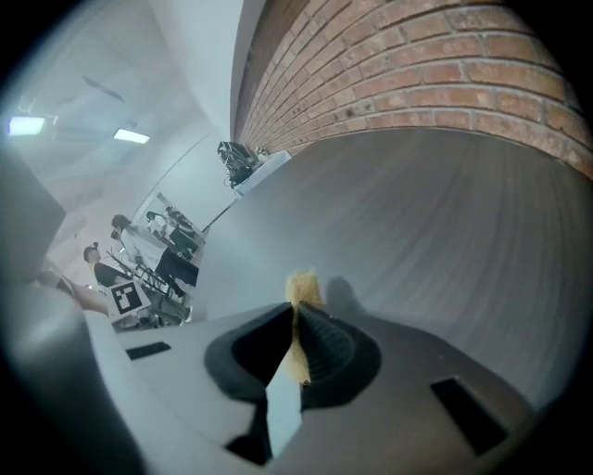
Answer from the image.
distance from camera to the spot at pixel column 264, row 222: 36.8 centimeters.
the spot at pixel column 264, row 136 camera distance: 132.6 centimeters.
distance between the sponge at column 301, row 289 and the spot at pixel column 197, row 262: 320.1 centimeters.
